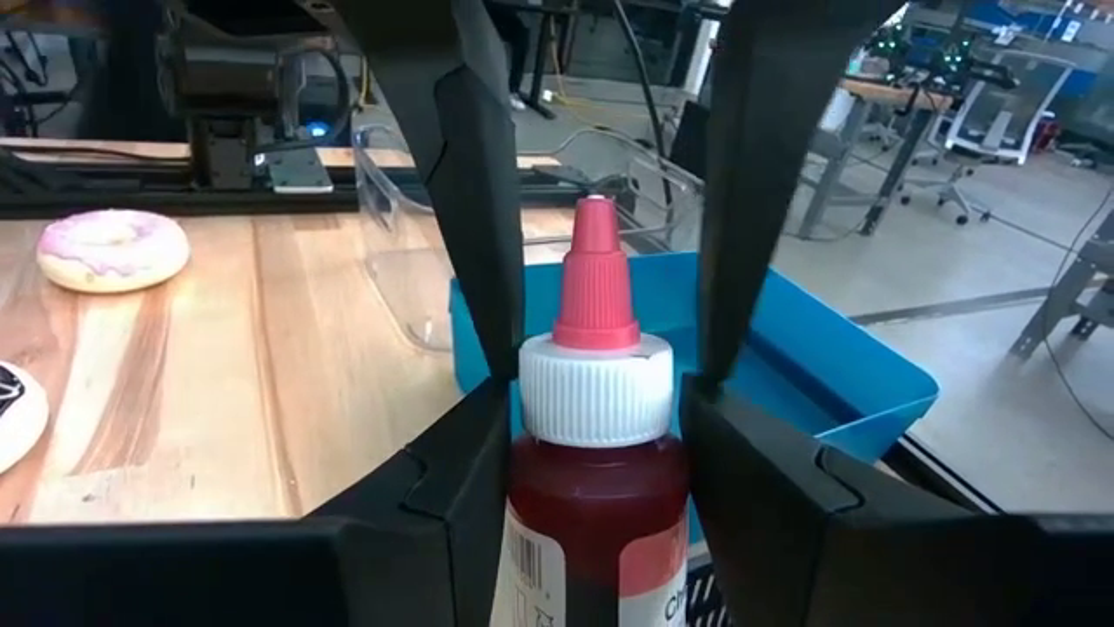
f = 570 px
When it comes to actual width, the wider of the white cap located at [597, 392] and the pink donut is the pink donut.
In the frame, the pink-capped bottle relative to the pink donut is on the right.
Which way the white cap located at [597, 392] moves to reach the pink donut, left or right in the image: left.
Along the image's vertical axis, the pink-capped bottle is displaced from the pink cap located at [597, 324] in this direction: down.
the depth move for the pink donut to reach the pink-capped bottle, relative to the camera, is closer
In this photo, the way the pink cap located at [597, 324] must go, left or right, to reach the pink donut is left.
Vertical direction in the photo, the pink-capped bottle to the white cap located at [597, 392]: up.
